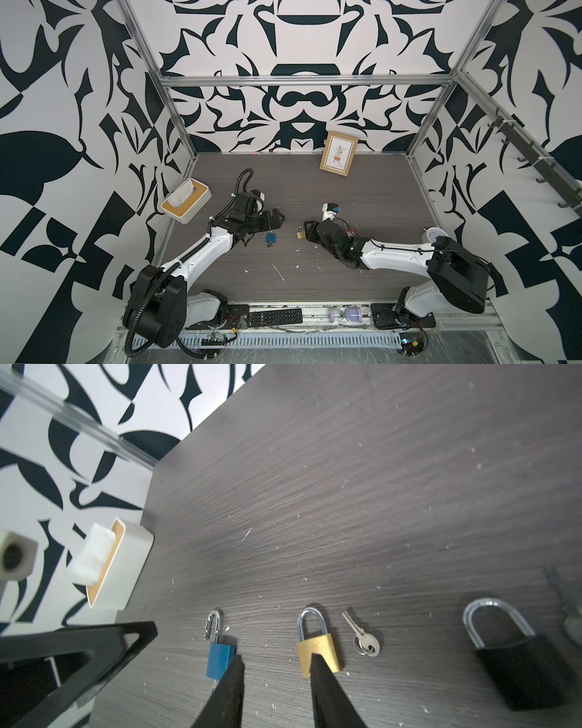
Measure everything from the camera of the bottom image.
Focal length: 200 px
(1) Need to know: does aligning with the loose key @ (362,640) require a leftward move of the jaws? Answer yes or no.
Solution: No.
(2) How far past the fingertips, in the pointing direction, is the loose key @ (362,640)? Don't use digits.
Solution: Five centimetres.
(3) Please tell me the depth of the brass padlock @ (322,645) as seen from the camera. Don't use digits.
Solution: Seventeen centimetres.
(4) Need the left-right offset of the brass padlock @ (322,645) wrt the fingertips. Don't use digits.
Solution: Four centimetres right.
